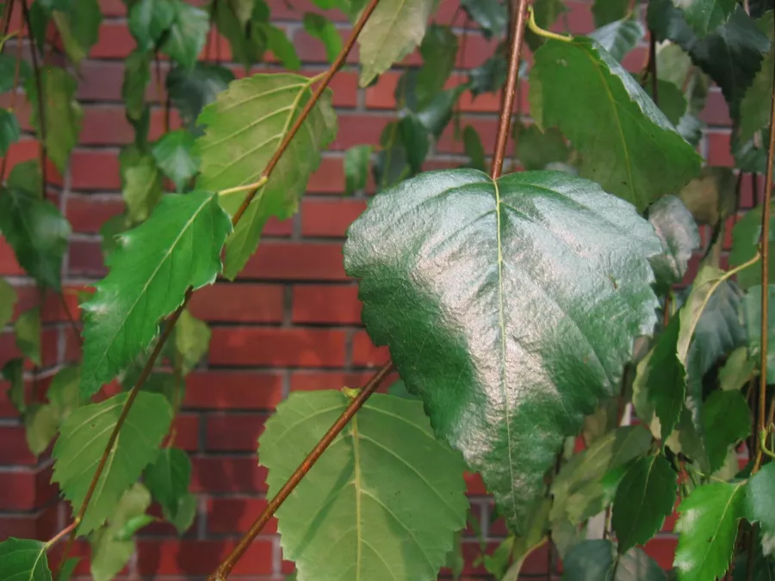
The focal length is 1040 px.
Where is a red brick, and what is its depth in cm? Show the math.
Location: (278, 346)
Edge pixels: (211, 346), (344, 348)
Apparent size = √((344 − 211)² + (348 − 346)²) = 133 px
Real size ≈ 20.0 cm
Depth = focal length × real size / apparent size = 1040 × 20.0 / 133 = 156.4 cm
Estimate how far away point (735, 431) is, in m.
0.82
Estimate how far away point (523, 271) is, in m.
0.64
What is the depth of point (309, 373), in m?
1.58
